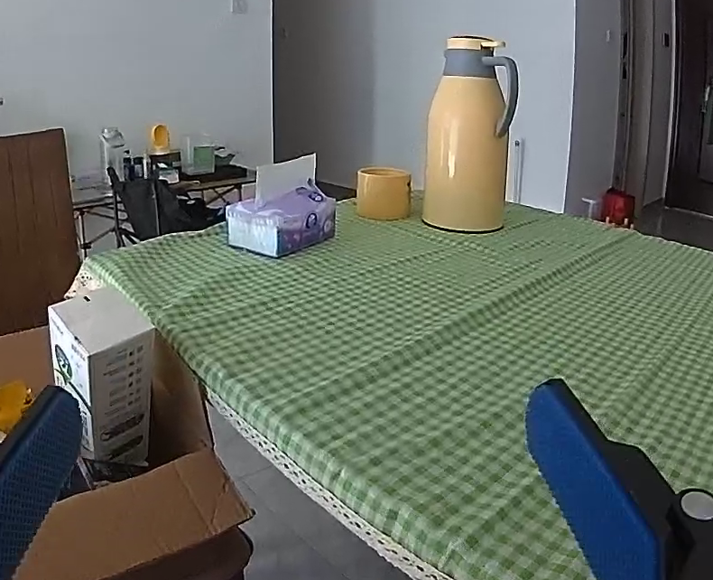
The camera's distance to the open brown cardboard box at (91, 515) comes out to 415 millimeters.
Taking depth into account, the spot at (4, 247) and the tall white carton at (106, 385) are 421 millimeters apart.
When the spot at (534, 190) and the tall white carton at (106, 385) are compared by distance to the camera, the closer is the tall white carton at (106, 385).
